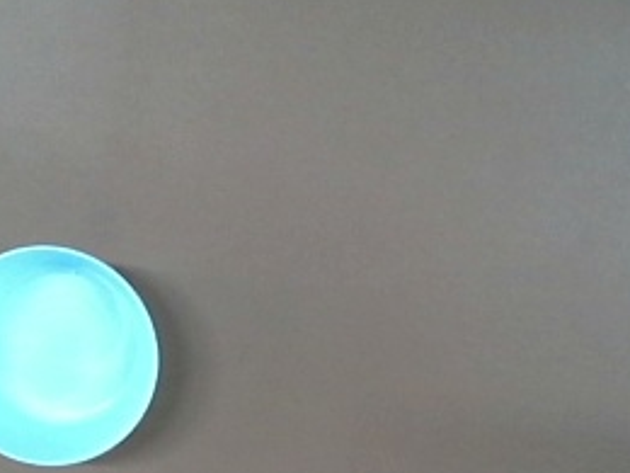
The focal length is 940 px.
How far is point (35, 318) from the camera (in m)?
0.537
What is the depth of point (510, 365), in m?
0.536
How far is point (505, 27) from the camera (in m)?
0.505
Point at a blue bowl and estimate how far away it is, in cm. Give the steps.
Location: (47, 340)
Opposite edges: (48, 246), (48, 464)
Apparent span = 464 − 246 = 218 px
True span ≈ 12.0 cm
Depth = focal length × true span ÷ apparent span = 940 × 12.0 ÷ 218 = 51.7 cm
